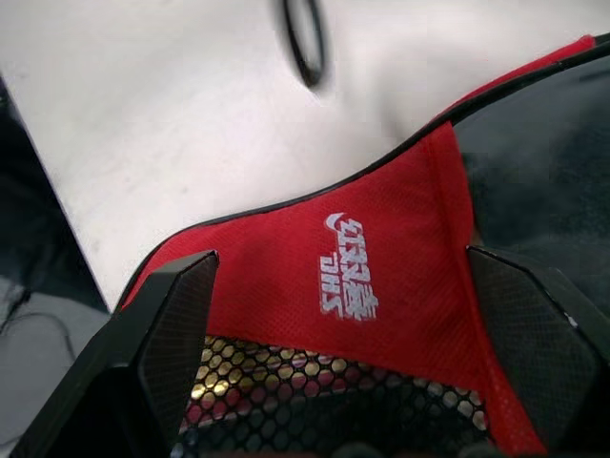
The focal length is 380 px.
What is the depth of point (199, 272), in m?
0.090
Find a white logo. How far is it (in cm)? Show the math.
Position in the image: (346, 290)
Opposite edges: (320, 266), (367, 266)
Span in the image = 367 - 320 = 47 px
Actual span ≈ 1.4 cm
Distance = focal length * actual span / span in the image = 380 * 1.4 / 47 = 11.3 cm
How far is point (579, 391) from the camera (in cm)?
6.3
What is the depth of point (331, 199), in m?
0.139
